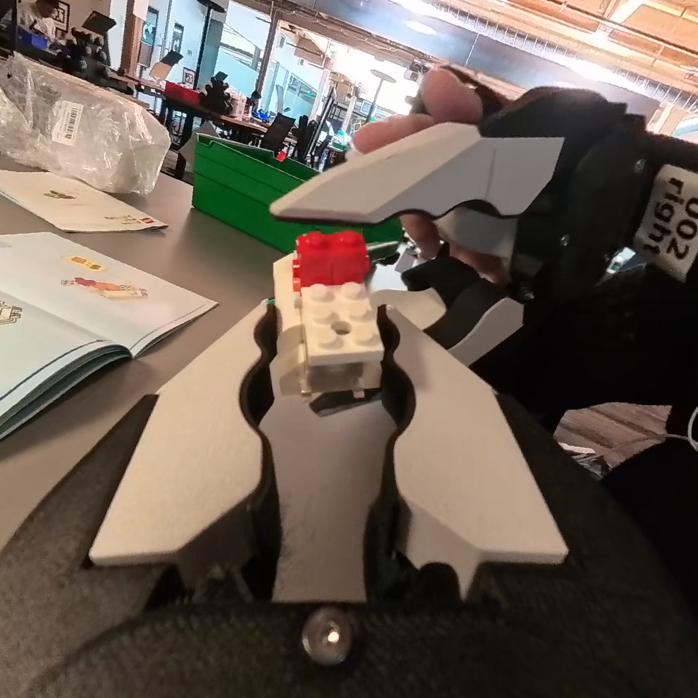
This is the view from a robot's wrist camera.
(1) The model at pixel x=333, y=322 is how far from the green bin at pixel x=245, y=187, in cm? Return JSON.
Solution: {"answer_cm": 54.9}
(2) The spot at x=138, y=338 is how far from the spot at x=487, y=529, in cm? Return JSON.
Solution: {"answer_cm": 27.1}
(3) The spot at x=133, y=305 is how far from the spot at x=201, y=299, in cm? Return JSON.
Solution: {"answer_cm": 6.8}
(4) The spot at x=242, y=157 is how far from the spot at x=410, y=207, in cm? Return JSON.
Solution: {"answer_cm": 52.1}
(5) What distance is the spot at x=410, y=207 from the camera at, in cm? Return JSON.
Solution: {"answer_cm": 12.3}
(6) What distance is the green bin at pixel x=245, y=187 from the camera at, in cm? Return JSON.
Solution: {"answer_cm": 58.0}
